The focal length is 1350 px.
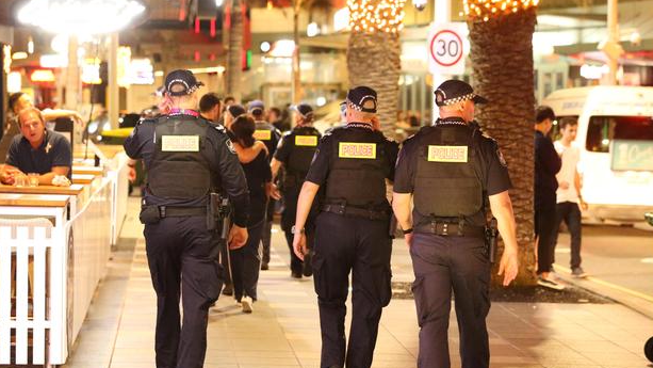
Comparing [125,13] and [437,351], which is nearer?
[437,351]

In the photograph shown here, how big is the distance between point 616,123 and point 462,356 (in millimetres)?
16495

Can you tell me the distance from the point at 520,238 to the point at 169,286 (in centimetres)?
647

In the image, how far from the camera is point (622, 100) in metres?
23.7

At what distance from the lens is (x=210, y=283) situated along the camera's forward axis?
27.5 ft

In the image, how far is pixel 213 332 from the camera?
11.2m

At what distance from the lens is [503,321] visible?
1218 cm

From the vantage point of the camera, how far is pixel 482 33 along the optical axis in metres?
14.7

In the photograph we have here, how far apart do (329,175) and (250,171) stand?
13.3 ft

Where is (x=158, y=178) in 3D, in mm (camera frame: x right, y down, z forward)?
(-1057, -33, 8492)

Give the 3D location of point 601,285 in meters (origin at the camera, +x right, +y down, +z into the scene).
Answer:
(3.17, 1.17, 15.60)

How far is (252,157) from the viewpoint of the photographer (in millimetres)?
12844

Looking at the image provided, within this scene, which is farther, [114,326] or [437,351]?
[114,326]

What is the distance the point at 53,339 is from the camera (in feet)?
27.8

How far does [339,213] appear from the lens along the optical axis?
8.84m

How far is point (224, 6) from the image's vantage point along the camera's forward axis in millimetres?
41849

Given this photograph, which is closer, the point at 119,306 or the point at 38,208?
the point at 38,208

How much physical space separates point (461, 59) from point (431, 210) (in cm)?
923

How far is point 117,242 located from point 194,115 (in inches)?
405

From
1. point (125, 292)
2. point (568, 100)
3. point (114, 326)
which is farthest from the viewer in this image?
point (568, 100)

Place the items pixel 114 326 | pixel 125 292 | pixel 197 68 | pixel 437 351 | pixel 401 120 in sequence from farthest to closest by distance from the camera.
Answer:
pixel 197 68 > pixel 401 120 > pixel 125 292 > pixel 114 326 > pixel 437 351

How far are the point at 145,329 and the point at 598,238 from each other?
1244 cm

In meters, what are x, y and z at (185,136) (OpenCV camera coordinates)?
(-0.88, -0.30, 8.46)
